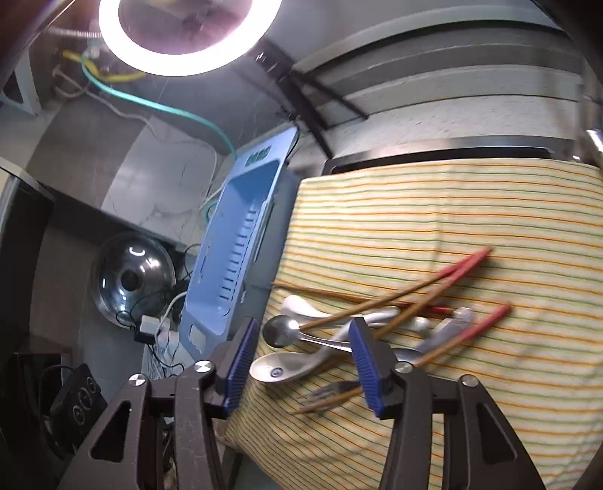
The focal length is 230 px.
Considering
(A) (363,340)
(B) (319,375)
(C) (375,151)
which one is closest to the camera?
(A) (363,340)

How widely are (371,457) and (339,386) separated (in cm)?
7.8

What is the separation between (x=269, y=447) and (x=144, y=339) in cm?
50.1

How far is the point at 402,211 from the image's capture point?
210 mm

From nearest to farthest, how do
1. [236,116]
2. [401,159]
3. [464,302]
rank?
[464,302], [401,159], [236,116]

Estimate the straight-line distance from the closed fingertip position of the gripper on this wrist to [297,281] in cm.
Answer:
14.7

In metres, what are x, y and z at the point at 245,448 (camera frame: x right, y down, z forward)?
(-0.080, 0.259, 0.240)

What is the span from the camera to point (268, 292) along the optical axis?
1.028ft

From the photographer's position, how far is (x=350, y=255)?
0.237 metres

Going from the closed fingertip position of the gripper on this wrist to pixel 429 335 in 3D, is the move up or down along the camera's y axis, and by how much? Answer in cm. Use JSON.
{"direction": "down", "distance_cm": 2.2}

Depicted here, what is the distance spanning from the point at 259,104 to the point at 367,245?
37.9 centimetres

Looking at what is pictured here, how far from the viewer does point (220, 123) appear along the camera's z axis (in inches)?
18.56

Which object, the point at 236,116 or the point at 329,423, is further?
the point at 236,116

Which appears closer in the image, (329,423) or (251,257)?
(329,423)

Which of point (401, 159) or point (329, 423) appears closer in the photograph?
point (329, 423)

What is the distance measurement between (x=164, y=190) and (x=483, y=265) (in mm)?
661

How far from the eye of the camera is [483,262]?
5.66 inches

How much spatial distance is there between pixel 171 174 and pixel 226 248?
0.313 m

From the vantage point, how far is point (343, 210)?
0.865 feet

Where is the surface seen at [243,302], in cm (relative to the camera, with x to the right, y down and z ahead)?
(-7.4, 5.0, 28.1)

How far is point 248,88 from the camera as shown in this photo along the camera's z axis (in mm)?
350

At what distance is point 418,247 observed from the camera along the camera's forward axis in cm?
18.9

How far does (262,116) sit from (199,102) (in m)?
0.156

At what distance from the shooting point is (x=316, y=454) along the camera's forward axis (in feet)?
0.576

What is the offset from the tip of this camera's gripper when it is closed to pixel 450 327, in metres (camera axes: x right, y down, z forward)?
(0.112, 0.014, 0.020)

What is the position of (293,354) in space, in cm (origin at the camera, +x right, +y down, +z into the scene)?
(-1.1, 10.0, 23.8)

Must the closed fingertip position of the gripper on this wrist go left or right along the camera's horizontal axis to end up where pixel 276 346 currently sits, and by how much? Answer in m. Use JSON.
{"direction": "left", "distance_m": 0.027}
